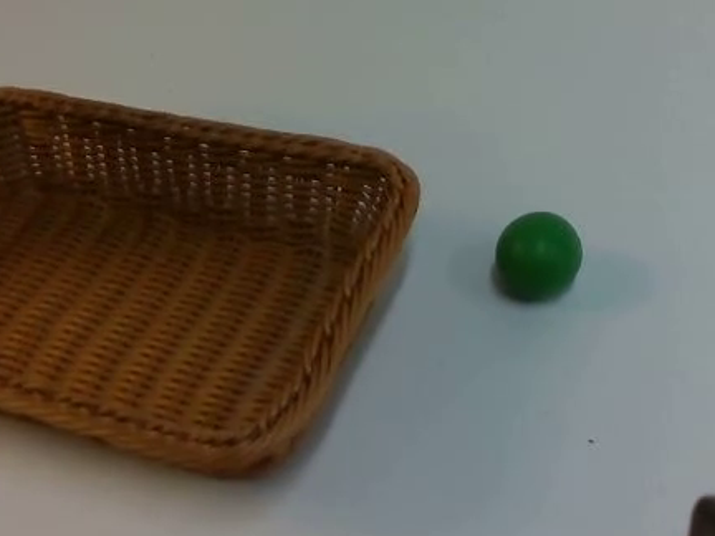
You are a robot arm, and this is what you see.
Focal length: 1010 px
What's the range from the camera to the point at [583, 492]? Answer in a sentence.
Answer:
It's roughly 0.437 meters from the lens.
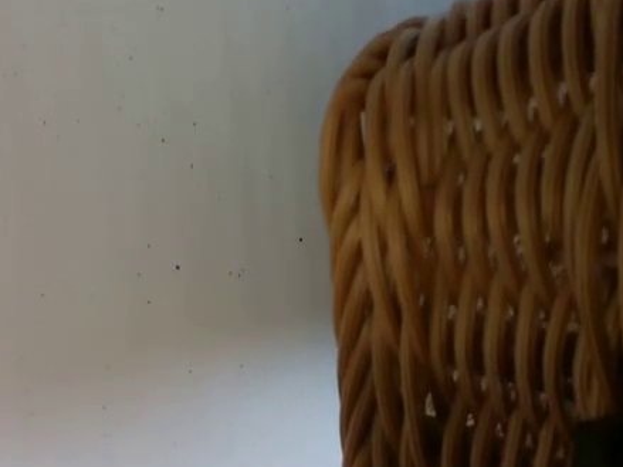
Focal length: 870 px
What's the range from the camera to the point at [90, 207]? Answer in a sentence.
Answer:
It's roughly 0.266 meters from the lens.
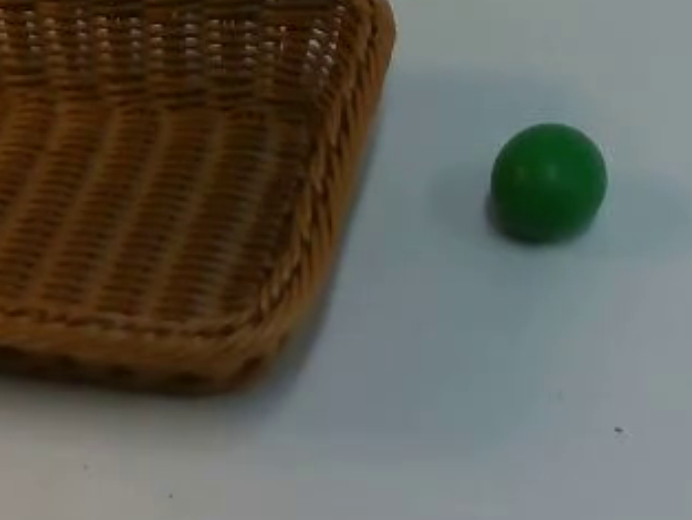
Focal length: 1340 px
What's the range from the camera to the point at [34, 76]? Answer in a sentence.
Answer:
It's roughly 0.604 meters from the lens.
